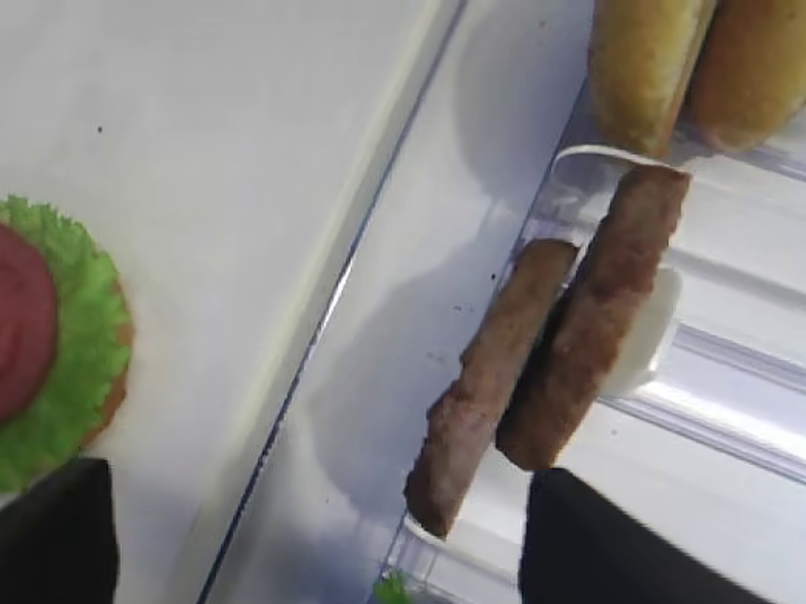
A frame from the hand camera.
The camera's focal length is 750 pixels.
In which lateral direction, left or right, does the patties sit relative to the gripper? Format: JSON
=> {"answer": "right"}
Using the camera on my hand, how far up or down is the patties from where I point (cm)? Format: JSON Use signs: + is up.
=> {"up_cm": 0.1}
